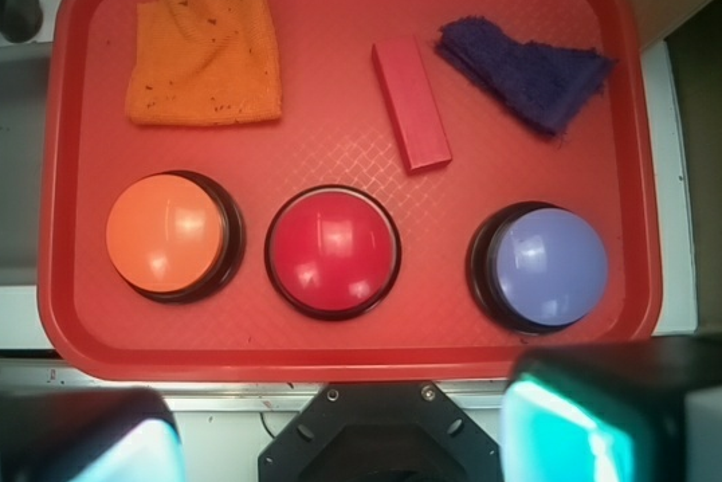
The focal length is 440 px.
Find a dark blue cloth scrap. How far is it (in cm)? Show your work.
Location: (529, 73)
Opposite edges: (473, 16), (584, 105)
Size in pixels = √((584 − 473)² + (105 − 16)²) = 142 px
Real size ≈ 9.7 cm
Depth = focal length × real size / size in pixels = 440 × 9.7 / 142 = 30.1 cm
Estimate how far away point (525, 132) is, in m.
0.304
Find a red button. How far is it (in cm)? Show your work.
Location: (336, 253)
Opposite edges: (288, 203), (376, 301)
Size in pixels = √((376 − 288)² + (301 − 203)²) = 132 px
Real size ≈ 8.0 cm
Depth = focal length × real size / size in pixels = 440 × 8.0 / 132 = 26.7 cm
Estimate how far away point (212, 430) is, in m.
0.290
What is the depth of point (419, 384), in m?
0.281
